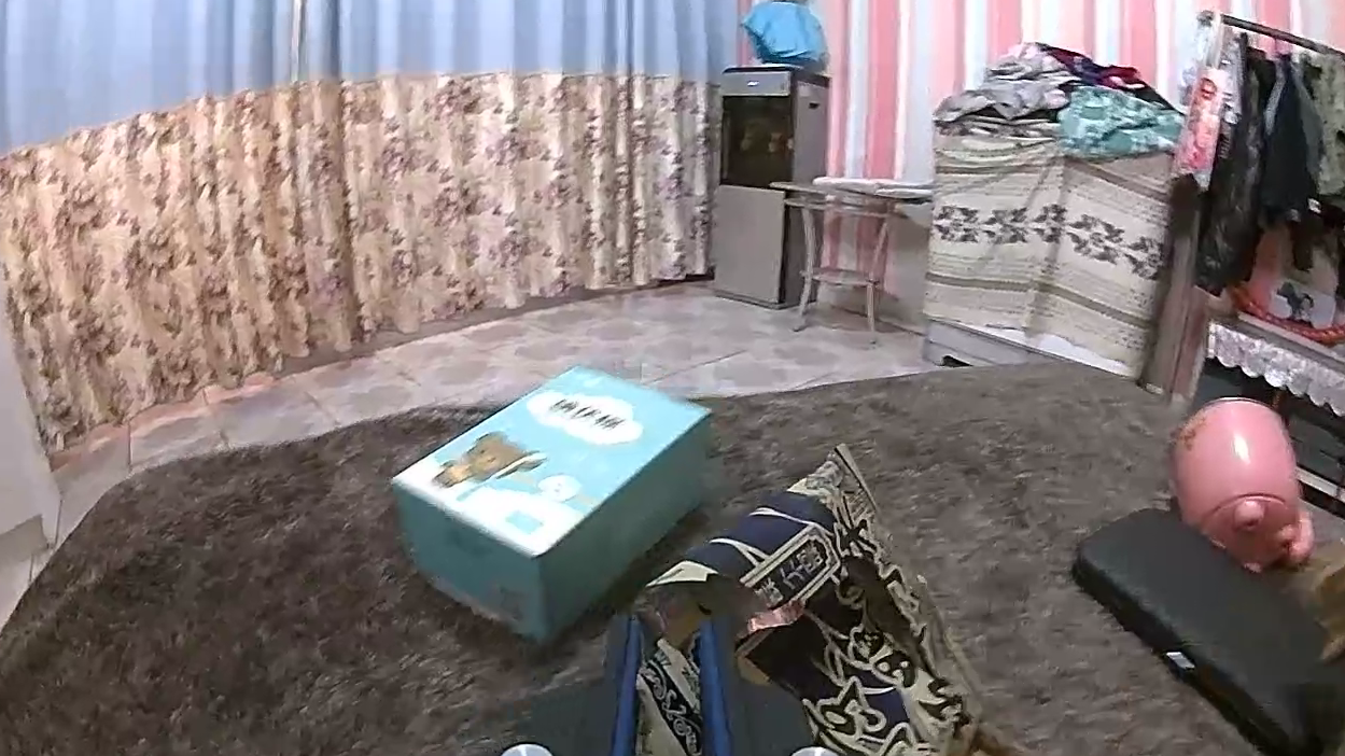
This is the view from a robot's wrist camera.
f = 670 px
1. How long is the teal box at 528,514 in reality in m? Digits only.
0.117
2. For my lab report, what is the width of the teal box at 528,514 in m? Digits only.
0.079
3. Say the depth of the teal box at 528,514. In m, please. Digits only.
0.212
4. In three-dimensional space, how far apart are the black case at 1204,641 and the teal box at 528,514 in m? Digits only.
0.259
5. Need depth of the black case at 1204,641 from the camera. In m, please. Digits only.
0.189
